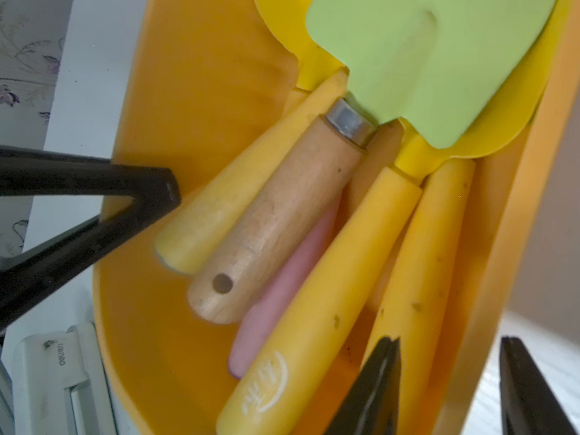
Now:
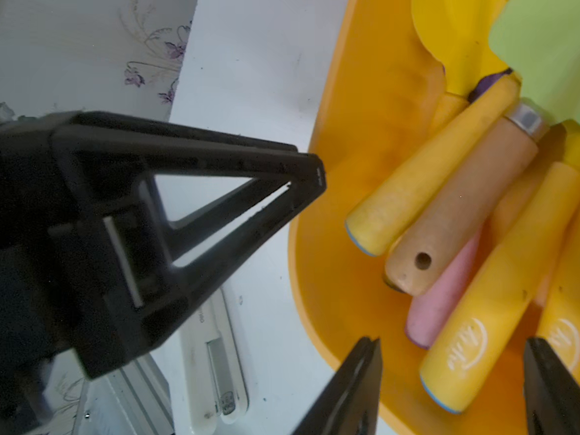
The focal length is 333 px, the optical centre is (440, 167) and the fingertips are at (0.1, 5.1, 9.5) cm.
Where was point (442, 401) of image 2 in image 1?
out of view
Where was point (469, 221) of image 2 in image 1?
[277, 236]
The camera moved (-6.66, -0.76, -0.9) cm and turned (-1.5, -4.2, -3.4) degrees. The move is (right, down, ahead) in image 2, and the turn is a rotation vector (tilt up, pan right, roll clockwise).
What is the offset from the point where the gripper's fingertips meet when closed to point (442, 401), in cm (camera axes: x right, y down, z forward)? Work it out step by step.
Match in image 1: out of view, so can't triangulate
Depth by eye ≈ 12.6 cm
Right of the camera ≈ 0.1 cm
Down from the camera ≈ 8.3 cm
Offset = (right, down, depth) − fingertips = (0.1, 8.3, 12.6) − (0.1, 5.1, 9.5) = (0.0, 3.2, 3.1) cm
Would closing now pinch that exact spot? no
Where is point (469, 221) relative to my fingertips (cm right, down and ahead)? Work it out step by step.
Match in image 1: (277, 236)
Lens distortion: small
With the camera's turn undone = (277, 236) rotated by (1.5, 4.2, 3.4) degrees = (304, 216)
Shift in x = 304 − 469 = -165 px
Pixels from centre = 304 − 440 = -136 px
Depth = (focal length × move right − pixels from centre × move ahead) / shift = (333 × (-6.66) − (-136) × (-0.9)) / (-165) = (-2217.78 − 122.4) / (-165) = -2340.18 / (-165) = 14.2 cm
Right of the camera = (x − centre x) × depth / focal length = (469 − 440) × 14.2 / 333 = 1.2 cm
Down from the camera = (y − centre y) × depth / focal length = (221 − 167) × 14.2 / 333 = 2.3 cm
Offset = (right, down, depth) − fingertips = (1.2, 2.3, 14.2) − (0.1, 5.1, 9.5) = (1.1, -2.8, 4.7) cm
Would closing now pinch that exact spot? no
